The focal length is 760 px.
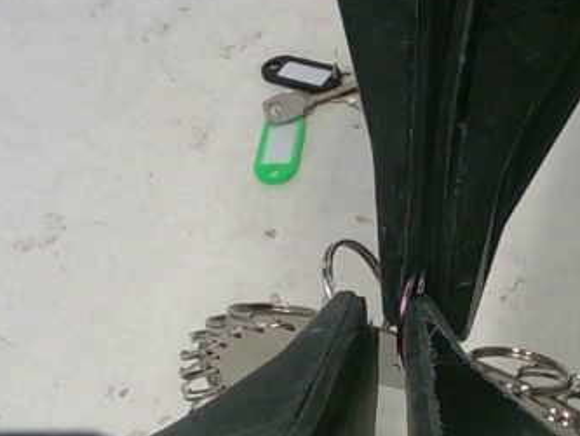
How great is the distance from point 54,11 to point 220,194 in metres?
0.207

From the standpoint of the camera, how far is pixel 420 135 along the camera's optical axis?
136mm

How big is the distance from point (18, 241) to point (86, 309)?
59mm

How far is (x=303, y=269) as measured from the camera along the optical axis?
34.1cm

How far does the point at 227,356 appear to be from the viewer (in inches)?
12.56

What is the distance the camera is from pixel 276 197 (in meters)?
0.371

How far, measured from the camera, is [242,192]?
0.378m

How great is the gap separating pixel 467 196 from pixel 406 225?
1.4cm

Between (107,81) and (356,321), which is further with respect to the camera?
(107,81)

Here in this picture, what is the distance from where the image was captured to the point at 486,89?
128mm

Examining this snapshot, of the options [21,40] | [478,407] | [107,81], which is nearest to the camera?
[478,407]

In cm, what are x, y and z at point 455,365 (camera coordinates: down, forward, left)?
(2.0, 10.0, -2.3)

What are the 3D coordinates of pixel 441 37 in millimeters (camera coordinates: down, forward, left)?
(-32, 130, -27)

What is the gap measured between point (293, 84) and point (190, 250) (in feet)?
0.380

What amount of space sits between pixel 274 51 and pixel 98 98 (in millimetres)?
101

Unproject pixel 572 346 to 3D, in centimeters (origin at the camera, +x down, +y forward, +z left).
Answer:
(5.2, 29.2, -11.5)

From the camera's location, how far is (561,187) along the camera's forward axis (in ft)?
1.124

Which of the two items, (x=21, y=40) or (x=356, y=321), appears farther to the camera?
(x=21, y=40)

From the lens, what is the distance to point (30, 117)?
442mm

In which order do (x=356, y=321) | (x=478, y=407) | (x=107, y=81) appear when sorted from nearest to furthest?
1. (x=478, y=407)
2. (x=356, y=321)
3. (x=107, y=81)

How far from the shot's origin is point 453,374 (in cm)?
9.7

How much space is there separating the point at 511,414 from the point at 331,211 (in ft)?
0.908

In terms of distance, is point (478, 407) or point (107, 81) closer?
point (478, 407)
